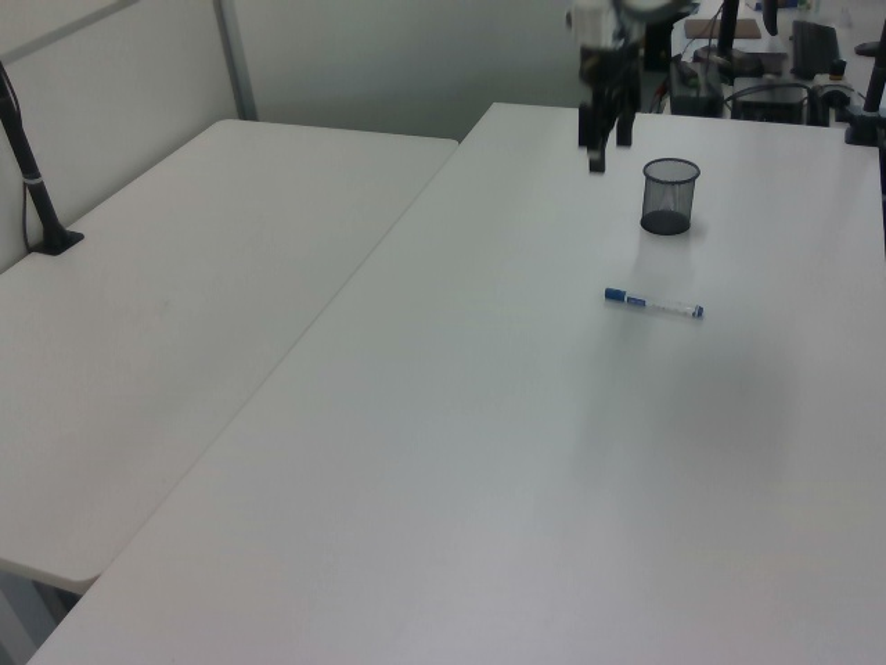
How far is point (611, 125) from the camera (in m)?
1.104
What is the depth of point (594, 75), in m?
1.079
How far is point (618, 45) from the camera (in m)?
1.056
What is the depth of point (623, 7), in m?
0.934
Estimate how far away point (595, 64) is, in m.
1.069
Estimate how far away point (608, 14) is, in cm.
102.1
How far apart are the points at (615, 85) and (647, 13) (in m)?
0.162
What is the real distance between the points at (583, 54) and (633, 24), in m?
0.074
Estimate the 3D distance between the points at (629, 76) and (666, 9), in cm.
16.9
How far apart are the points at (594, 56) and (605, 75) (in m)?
0.028
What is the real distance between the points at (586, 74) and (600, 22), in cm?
7.4
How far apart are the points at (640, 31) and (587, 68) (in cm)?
7.7
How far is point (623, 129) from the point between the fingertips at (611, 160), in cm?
5.1
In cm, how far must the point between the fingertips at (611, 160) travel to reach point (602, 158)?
5.6
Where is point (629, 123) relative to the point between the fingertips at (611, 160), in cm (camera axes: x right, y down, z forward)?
2.6, -5.1, 0.4
